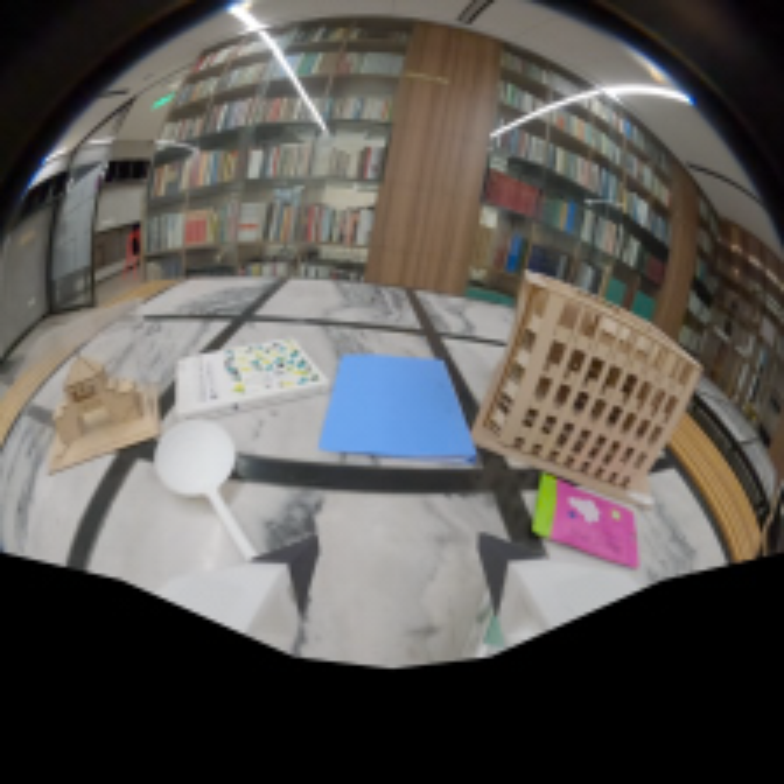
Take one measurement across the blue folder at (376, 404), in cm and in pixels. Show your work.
Actual span ≈ 23.4 cm
Endpoints: (330, 401), (459, 412)
Apparent span = √((459 − 330)² + (412 − 401)²) = 129 px
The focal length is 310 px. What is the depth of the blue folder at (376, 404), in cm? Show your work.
Depth = focal length × actual span ÷ apparent span = 310 × 23.4 ÷ 129 = 56.2 cm
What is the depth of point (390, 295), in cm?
128.0
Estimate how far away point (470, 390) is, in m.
0.66
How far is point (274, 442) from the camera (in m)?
0.43
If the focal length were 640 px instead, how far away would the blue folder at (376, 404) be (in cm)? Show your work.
Depth = focal length × actual span ÷ apparent span = 640 × 23.4 ÷ 129 = 116.1 cm
